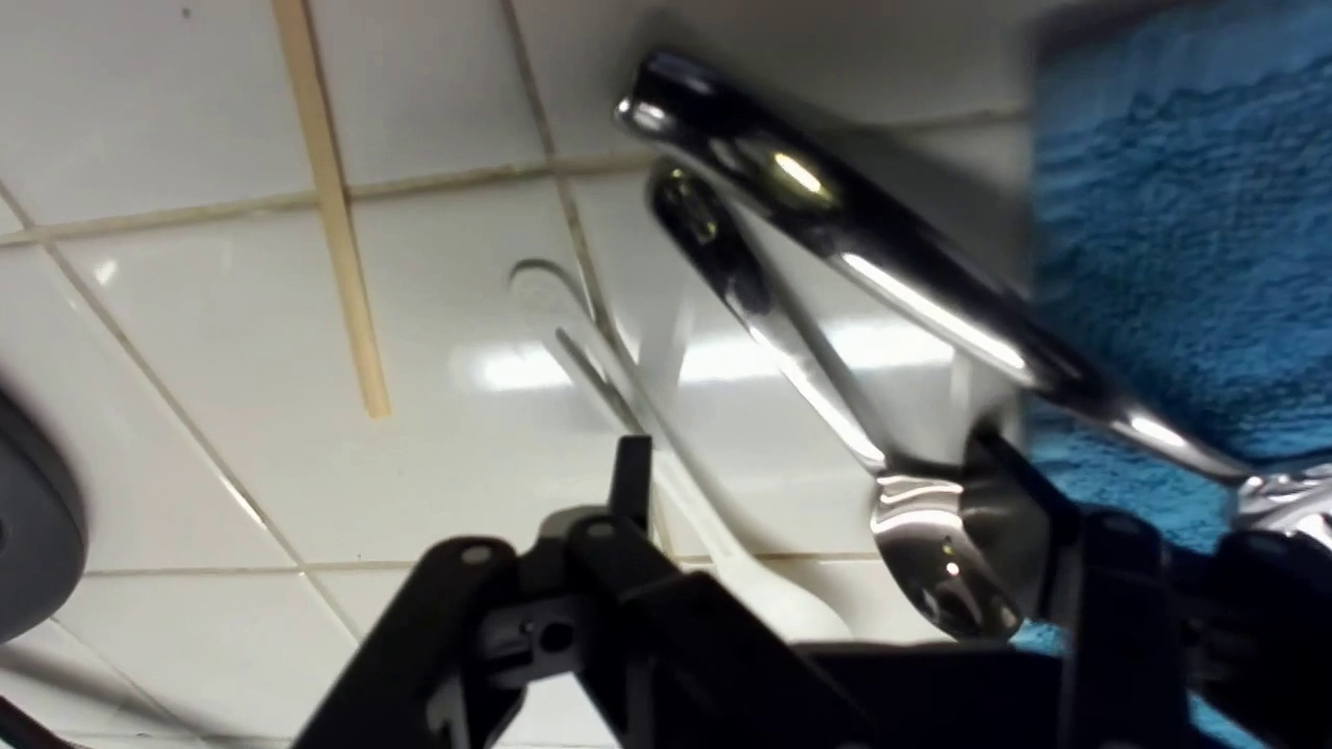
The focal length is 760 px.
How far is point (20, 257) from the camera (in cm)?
15.7
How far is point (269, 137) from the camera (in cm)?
13.3
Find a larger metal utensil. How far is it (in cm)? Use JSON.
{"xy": [687, 110], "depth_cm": 11.7}
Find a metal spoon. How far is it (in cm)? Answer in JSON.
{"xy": [959, 526], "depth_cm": 16.9}
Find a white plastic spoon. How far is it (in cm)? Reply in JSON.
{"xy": [784, 604], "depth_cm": 20.9}
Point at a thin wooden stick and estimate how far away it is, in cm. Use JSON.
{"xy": [372, 376], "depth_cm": 16.8}
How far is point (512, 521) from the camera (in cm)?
19.8
